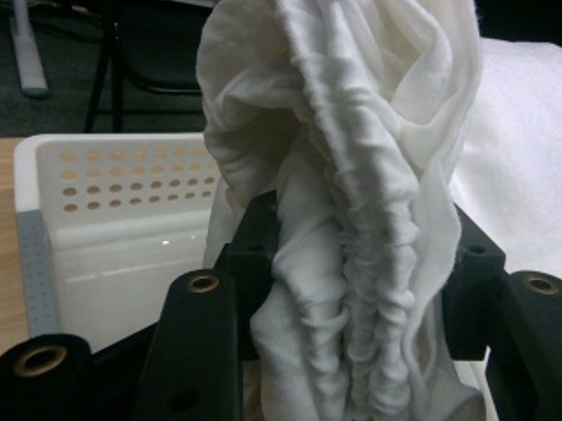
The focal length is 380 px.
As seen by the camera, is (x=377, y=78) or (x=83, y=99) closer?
(x=377, y=78)

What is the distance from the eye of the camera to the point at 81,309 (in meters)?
0.266

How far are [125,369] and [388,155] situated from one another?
0.059 m

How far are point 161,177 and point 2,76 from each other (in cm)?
140.0

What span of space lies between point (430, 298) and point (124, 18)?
1.090m

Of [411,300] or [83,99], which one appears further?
[83,99]

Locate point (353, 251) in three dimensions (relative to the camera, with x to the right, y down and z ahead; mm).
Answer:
(15, 8, 75)

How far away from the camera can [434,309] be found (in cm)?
7.4

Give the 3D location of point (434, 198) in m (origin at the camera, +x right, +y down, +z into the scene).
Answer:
(0.030, -0.002, 0.072)

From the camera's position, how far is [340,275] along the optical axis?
3.00 inches

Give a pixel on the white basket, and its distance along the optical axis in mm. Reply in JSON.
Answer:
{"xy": [106, 217], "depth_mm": 312}

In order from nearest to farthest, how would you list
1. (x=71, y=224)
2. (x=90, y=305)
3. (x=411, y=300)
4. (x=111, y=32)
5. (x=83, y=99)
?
(x=411, y=300)
(x=90, y=305)
(x=71, y=224)
(x=111, y=32)
(x=83, y=99)

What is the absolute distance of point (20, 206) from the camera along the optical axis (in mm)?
212

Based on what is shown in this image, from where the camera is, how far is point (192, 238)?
0.335m

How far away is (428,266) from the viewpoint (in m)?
0.070

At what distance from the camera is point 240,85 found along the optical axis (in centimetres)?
8.8

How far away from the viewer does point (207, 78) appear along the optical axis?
98mm

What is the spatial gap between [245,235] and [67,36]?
6.329 feet
